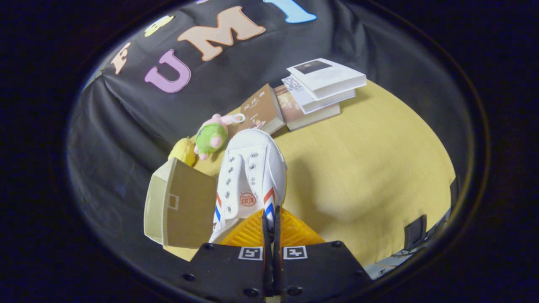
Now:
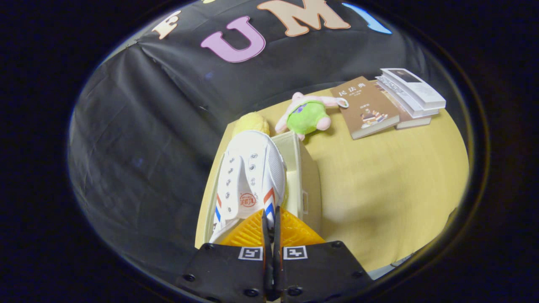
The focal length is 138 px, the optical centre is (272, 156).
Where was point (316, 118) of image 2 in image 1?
[210, 138]
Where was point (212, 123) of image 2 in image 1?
[166, 148]
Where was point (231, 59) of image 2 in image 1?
[169, 90]
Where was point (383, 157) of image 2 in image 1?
hidden
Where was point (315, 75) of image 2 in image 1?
[237, 92]
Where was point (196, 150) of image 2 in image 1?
hidden
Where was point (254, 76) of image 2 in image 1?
[188, 103]
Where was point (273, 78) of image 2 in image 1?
[202, 102]
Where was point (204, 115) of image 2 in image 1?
[157, 142]
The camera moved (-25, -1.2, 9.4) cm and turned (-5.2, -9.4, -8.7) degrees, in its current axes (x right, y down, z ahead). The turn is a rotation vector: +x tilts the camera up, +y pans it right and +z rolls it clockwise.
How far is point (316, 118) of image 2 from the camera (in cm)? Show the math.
Match in image 1: (210, 138)
Lens distortion: too large to triangulate
Depth ≈ 36.0 cm
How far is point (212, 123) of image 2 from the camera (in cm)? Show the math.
Match in image 1: (166, 148)
Lens distortion: too large to triangulate
Depth ≈ 85.0 cm
